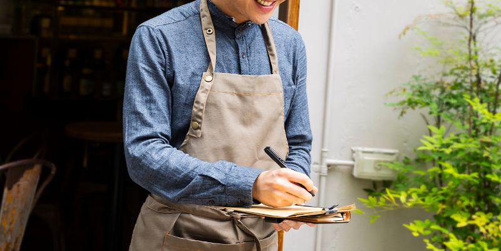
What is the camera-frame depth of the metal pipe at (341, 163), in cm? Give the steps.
Edges: (325, 162), (354, 162)
Actual size parallel to the image plane ≈ 13.4 cm
Size in pixels = 354 - 325 = 29 px
Focal length ≈ 610 px
Depth = focal length · actual size / size in pixels = 610 · 13.4 / 29 = 281.9 cm
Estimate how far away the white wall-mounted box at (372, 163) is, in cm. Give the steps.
Edges: (352, 154), (398, 154)
Actual size parallel to the image plane ≈ 21.7 cm
Size in pixels = 398 - 352 = 46 px
Depth = focal length · actual size / size in pixels = 610 · 21.7 / 46 = 287.8 cm
